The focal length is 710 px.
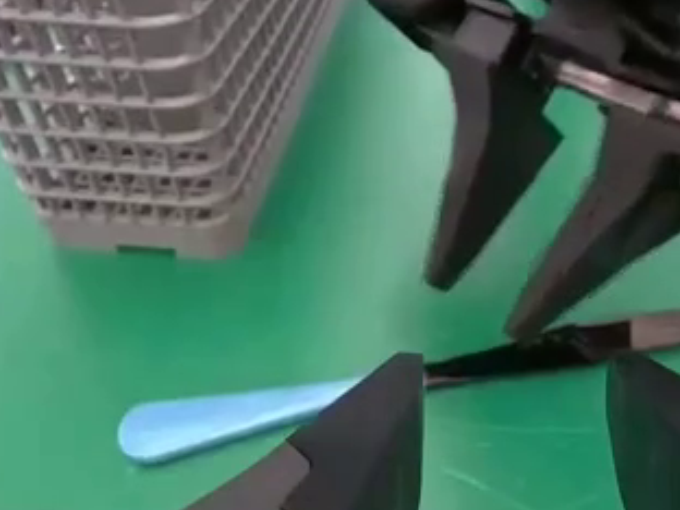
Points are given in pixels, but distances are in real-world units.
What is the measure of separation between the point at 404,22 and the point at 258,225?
0.396 feet

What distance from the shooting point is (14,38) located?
0.25 m

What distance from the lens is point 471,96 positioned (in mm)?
222

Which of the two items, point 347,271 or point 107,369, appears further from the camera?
point 347,271

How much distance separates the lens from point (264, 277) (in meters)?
0.30

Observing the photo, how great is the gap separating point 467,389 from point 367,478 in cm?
19.1

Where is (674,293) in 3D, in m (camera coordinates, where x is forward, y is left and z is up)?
(0.273, -0.138, -0.016)

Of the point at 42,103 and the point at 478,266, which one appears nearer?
the point at 42,103

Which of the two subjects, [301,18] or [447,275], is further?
[301,18]

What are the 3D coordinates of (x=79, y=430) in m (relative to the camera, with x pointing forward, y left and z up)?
(0.255, 0.086, -0.059)

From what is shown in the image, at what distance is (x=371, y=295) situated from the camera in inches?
11.29

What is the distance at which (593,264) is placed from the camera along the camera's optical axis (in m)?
0.20

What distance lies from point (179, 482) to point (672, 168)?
0.18 metres

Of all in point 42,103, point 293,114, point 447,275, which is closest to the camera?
point 447,275

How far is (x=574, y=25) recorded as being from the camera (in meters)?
0.20

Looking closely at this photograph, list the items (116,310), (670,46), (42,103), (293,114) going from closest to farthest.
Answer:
(670,46) → (42,103) → (116,310) → (293,114)

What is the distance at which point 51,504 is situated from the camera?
235mm

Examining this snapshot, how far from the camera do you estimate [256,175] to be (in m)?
0.32

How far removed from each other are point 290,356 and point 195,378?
3.4 cm

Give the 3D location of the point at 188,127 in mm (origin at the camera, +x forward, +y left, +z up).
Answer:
(268, 53, 46)

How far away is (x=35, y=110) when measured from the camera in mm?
270

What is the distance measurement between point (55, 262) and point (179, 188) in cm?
7.0

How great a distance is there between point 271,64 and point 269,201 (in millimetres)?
61
